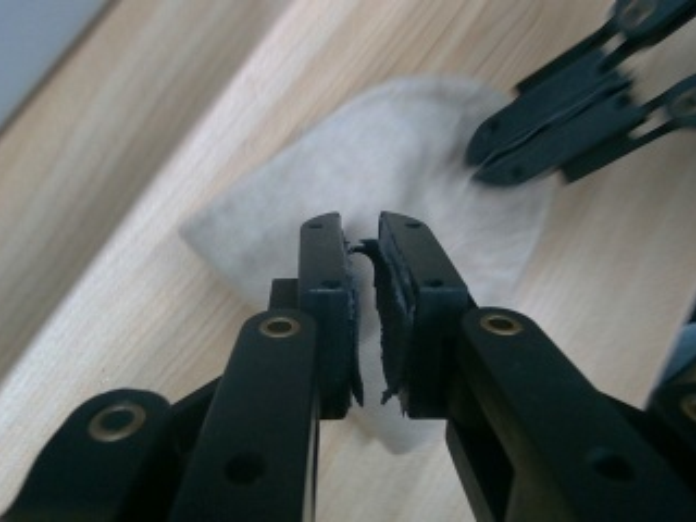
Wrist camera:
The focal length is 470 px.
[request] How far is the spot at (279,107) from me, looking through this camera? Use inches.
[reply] approximately 6.0 in
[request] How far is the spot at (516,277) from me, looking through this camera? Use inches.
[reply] approximately 6.0 in
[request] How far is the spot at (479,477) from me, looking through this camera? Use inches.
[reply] approximately 2.7 in
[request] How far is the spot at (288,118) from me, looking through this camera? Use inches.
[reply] approximately 6.0 in
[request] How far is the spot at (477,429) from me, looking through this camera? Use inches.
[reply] approximately 2.9 in
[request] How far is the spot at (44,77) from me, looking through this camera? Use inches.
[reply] approximately 5.5 in
